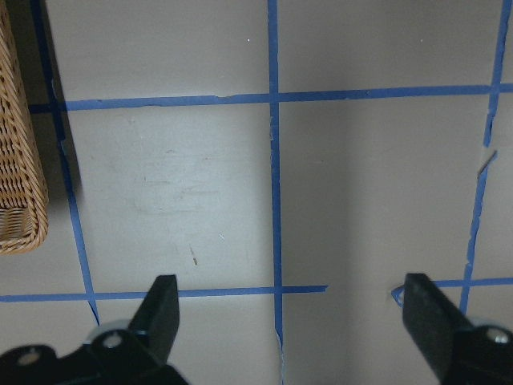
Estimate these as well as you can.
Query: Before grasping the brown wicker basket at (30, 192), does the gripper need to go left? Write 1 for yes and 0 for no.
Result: 1
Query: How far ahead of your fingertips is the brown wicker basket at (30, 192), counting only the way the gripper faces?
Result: 0.211 meters
